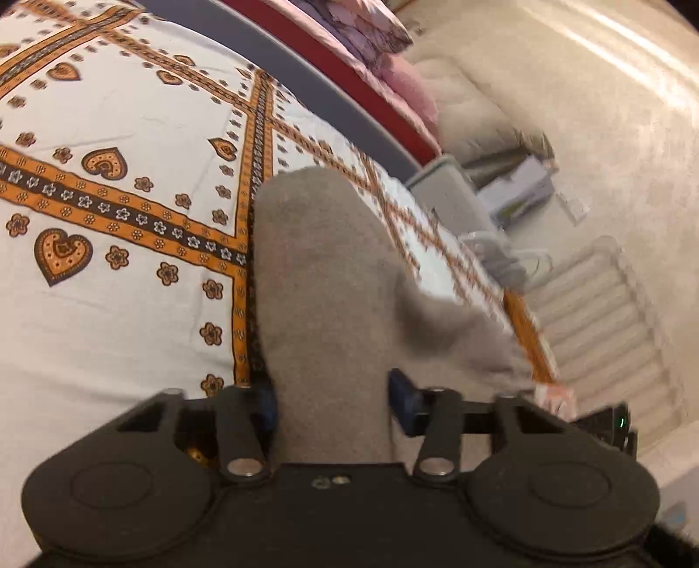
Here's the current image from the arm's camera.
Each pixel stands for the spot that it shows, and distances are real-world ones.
What distance is there between the spot at (156, 115) and the spot at (430, 99)?
Answer:
138.6 cm
Is the spot at (156, 115) nearer to the point the photo was taken from than the spot at (430, 99)?
Answer:
yes
Please tell me the depth of the spot at (471, 263) as seen from the camera.
Answer:
77.5 cm
What's the depth to the spot at (212, 221)?
Answer:
16.9 cm
